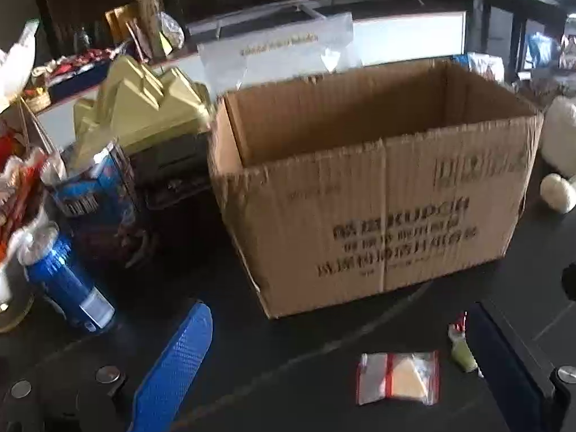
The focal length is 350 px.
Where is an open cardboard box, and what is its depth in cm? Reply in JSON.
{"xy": [377, 192], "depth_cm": 21.9}
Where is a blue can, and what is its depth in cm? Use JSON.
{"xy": [65, 283], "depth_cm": 23.1}
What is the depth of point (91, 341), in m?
0.270
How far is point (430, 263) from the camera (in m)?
0.284
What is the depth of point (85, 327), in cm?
26.1
